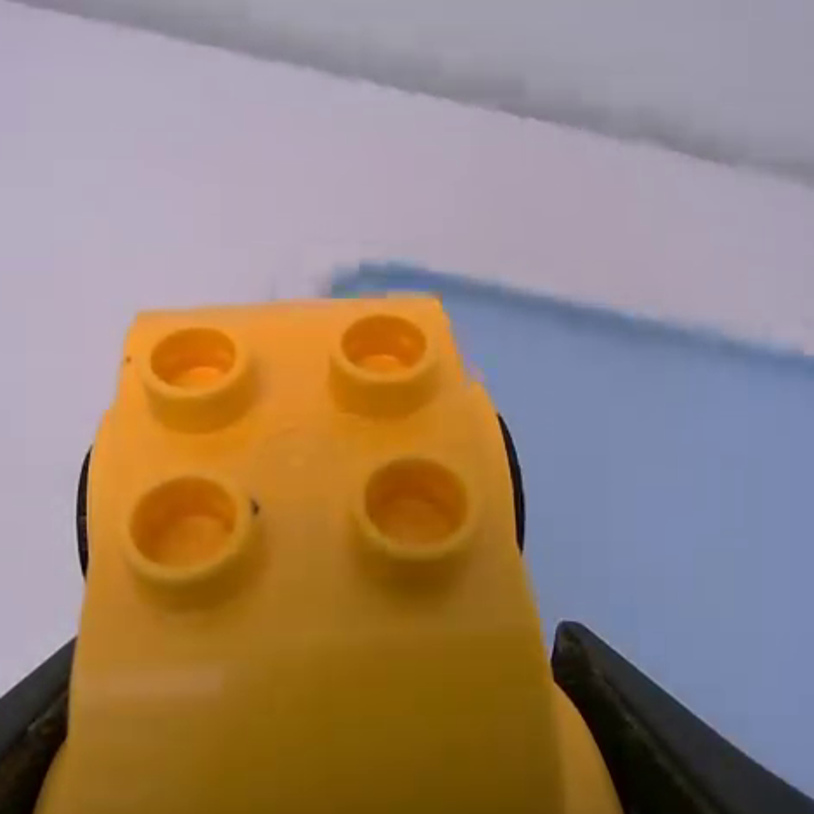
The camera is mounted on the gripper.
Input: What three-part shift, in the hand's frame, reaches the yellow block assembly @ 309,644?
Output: Left 0.3cm / up 3.1cm / back 2.7cm
